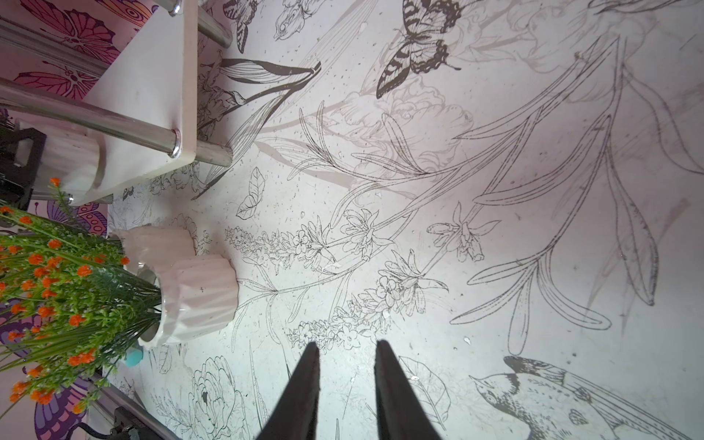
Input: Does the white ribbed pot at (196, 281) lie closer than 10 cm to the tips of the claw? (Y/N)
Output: N.
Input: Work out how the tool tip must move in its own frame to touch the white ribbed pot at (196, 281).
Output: Left: 16.5 cm; down: 9.4 cm; forward: 15.0 cm.
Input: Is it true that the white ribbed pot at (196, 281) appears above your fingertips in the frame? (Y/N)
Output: Y.
